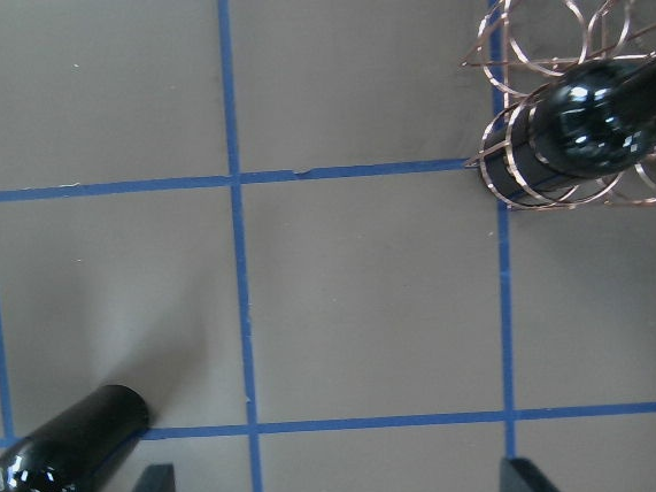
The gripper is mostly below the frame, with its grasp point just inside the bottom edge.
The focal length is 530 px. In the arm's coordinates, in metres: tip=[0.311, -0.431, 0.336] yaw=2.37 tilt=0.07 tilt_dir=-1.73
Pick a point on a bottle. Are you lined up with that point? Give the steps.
Bottle: pixel (45, 482)
Going straight down, the gripper lands at: (323, 324)
Error right in the image ≈ -0.182 m
Error up in the image ≈ -0.080 m
Image right, in the arm's axes = (cos(yaw), sin(yaw)) = (cos(2.37), sin(2.37)) = (-0.717, 0.697)
Image up, in the arm's axes = (-sin(yaw), cos(yaw)) = (-0.697, -0.717)
Move = error right · image right + error up · image up = -0.182 · (-0.717, 0.697) + (-0.080) · (-0.697, -0.717) = (0.186, -0.069) m
New position = tip + move = (0.311, -0.431) + (0.186, -0.069) = (0.497, -0.500) m
Length of the move = √(0.186² + (-0.069)²) = 0.198 m
Lined up (within 0.02 m)? 0.198 ≥ 0.02, so no
